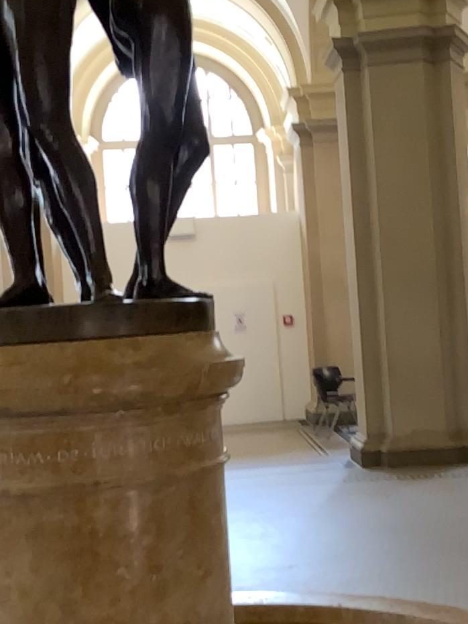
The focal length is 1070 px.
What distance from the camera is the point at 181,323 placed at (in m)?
1.75

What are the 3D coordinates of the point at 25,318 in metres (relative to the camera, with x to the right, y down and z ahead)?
(-0.32, 0.01, 1.69)

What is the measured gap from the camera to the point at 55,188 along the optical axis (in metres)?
1.75

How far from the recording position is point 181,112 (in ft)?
6.02

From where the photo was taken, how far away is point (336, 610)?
255 cm

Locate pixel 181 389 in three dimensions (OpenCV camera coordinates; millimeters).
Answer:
(-82, 121, 1702)

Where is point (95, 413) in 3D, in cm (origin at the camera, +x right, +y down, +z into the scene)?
(-21, 15, 163)

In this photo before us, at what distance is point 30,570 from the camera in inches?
65.1

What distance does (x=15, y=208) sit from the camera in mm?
1760

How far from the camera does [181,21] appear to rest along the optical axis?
1.81m

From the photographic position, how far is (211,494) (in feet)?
5.86

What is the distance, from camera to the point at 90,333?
65.1 inches
